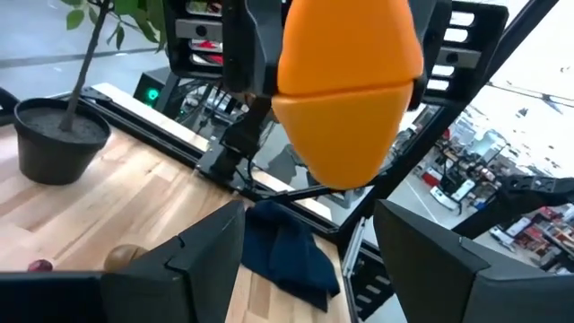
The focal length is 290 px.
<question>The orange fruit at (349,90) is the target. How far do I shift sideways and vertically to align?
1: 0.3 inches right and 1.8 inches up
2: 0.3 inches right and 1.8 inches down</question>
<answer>1: 0.3 inches right and 1.8 inches up</answer>
